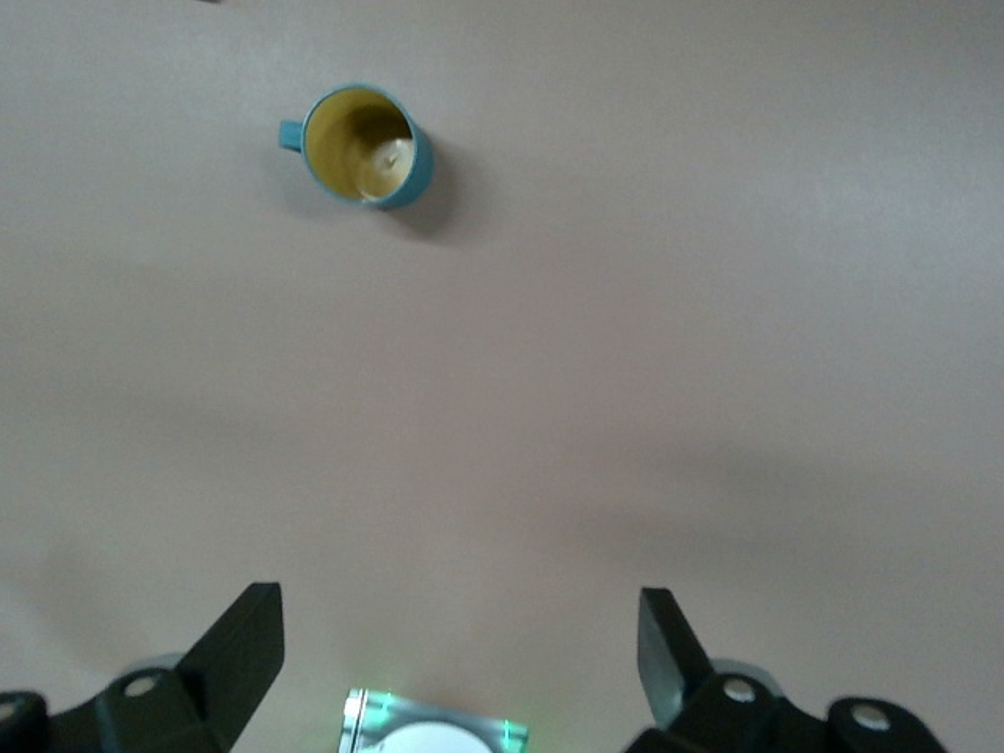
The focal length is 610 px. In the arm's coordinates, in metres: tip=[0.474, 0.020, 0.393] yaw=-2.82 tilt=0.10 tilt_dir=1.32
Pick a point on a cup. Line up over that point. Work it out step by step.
Cup: pixel (363, 146)
Where the gripper would land: (512, 359)
Gap right in the picture: about -0.123 m
Gap up in the picture: about 0.184 m
Picture right, in the arm's axes = (cos(yaw), sin(yaw)) = (cos(-2.82), sin(-2.82)) = (-0.949, -0.316)
Picture up, in the arm's axes = (-sin(yaw), cos(yaw)) = (0.316, -0.949)
Move = gap right * picture right + gap up * picture up = -0.123 * (-0.949, -0.316) + 0.184 * (0.316, -0.949) = (0.175, -0.136) m
Goal = tip + move = (0.474, 0.020) + (0.175, -0.136) = (0.649, -0.116) m
Length of the move = sqrt(0.175^2 + (-0.136)^2) = 0.222 m
Lined up already (within 0.02 m)? 0.222 >= 0.02, so no
